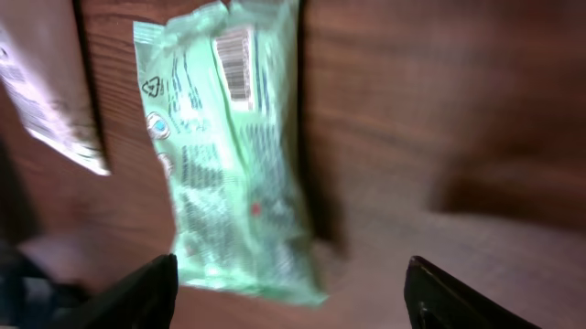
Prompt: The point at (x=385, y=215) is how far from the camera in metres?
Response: 0.119 meters

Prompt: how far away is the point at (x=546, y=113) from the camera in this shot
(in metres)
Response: 0.080 meters

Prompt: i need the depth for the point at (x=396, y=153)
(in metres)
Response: 0.107 meters

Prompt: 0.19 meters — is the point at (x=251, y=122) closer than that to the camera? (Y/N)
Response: Y

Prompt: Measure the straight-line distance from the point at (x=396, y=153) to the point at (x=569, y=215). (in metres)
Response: 0.052 meters

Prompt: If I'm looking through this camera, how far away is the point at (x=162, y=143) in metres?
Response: 0.132 meters

